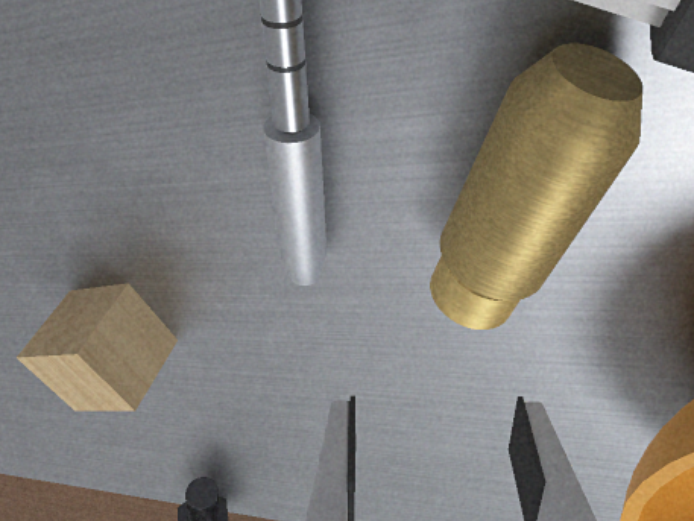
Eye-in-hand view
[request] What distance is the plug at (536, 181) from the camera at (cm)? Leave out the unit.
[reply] 9.0
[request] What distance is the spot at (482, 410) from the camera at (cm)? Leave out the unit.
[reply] 17.0
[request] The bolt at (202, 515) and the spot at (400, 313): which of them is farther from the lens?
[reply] bolt at (202, 515)
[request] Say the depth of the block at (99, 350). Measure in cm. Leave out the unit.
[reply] 16.7
